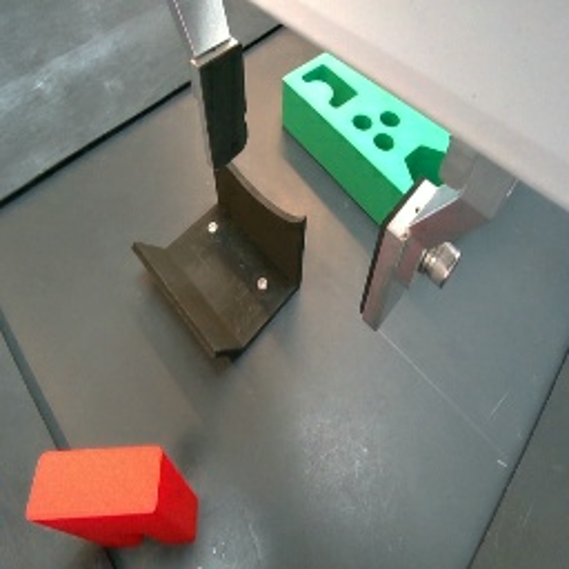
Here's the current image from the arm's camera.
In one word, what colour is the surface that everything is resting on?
Grey
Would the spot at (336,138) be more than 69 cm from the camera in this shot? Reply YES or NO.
NO
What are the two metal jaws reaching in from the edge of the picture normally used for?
They are normally used for gripping and picking up objects.
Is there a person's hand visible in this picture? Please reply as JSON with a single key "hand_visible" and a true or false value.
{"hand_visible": false}
